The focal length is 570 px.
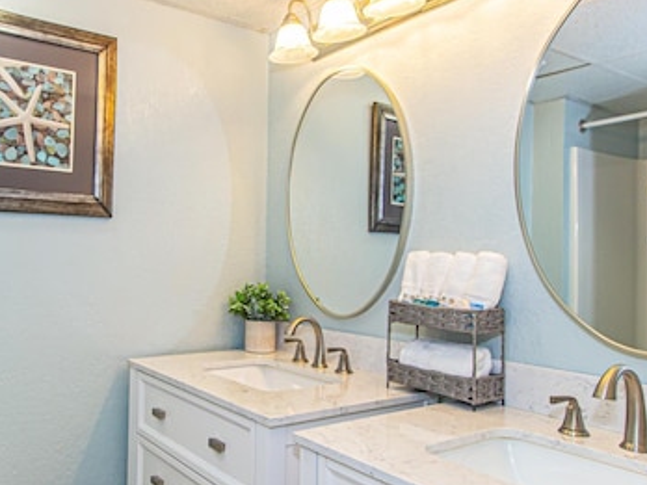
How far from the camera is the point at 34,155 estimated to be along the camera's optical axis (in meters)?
1.67

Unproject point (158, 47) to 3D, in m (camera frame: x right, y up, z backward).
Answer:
(-0.59, 0.69, -1.98)

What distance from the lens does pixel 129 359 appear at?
1869mm

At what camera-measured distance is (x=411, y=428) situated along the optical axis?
1239 mm

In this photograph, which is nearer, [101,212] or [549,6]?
[549,6]

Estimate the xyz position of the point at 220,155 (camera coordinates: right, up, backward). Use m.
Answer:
(-0.40, 0.33, -2.15)

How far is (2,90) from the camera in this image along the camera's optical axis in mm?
1601

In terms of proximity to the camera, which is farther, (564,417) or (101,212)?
(101,212)

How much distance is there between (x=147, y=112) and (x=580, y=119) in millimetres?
1317

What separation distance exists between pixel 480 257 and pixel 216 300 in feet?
3.31

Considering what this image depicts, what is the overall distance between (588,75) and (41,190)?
1.50 metres

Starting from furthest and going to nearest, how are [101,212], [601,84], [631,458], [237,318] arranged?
1. [237,318]
2. [101,212]
3. [601,84]
4. [631,458]

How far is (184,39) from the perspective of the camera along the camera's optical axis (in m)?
2.05

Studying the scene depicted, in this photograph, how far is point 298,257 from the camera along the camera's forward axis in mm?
2121

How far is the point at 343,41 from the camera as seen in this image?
1898mm

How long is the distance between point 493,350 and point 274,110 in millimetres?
1264

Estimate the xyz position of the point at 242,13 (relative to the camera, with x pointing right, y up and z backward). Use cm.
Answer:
(-30, 84, -209)

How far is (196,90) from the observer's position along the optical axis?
82.0 inches

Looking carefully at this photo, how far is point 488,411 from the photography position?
4.67 feet

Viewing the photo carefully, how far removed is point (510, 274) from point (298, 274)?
82 cm

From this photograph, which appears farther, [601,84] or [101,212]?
[101,212]

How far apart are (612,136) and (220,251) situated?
4.27ft

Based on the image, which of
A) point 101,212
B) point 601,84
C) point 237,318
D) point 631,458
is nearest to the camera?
point 631,458
